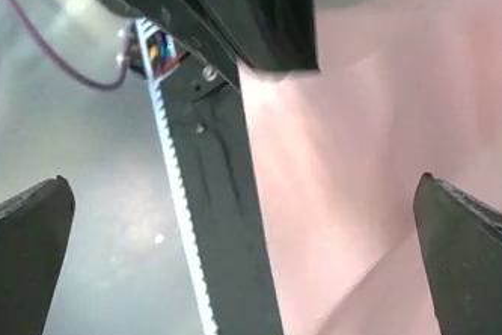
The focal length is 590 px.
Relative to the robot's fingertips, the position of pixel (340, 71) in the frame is higher.
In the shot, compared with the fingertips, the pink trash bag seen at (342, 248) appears lower.
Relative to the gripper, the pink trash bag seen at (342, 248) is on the right.
